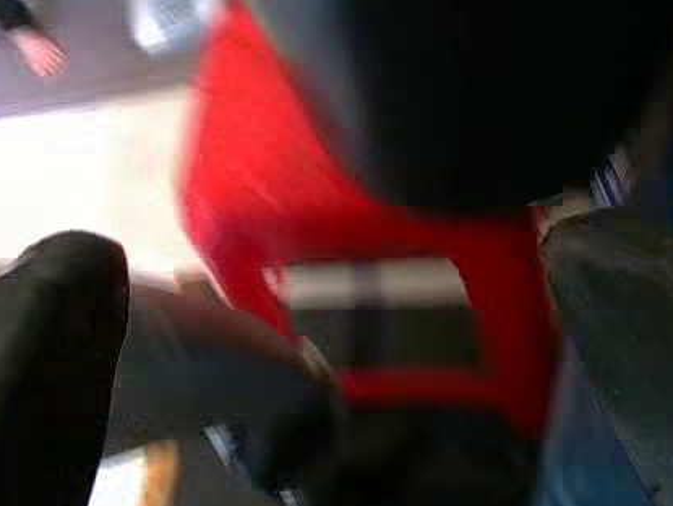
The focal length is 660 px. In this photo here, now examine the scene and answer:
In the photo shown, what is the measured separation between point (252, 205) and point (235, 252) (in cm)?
4.9

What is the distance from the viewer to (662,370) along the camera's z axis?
0.247ft

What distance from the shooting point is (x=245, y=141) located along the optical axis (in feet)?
1.474

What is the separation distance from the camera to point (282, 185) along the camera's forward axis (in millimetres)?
413

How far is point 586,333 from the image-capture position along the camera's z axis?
0.303ft

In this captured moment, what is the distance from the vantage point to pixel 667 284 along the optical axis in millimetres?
73

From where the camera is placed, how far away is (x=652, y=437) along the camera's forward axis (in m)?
0.079

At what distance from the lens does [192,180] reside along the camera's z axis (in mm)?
450

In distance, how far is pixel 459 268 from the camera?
42.6 centimetres

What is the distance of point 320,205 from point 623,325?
320 mm

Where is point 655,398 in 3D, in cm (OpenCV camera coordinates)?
(3.7, 1.7, 7.7)

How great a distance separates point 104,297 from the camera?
0.085 meters

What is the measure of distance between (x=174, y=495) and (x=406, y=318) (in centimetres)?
36.2

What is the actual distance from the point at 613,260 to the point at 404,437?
751mm

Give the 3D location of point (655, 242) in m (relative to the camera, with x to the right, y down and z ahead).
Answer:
(0.037, -0.001, 0.078)

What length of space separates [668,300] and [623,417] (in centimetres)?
2.0

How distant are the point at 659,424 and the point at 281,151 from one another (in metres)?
0.370

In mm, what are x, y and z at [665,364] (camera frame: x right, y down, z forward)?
(37, 12, 74)
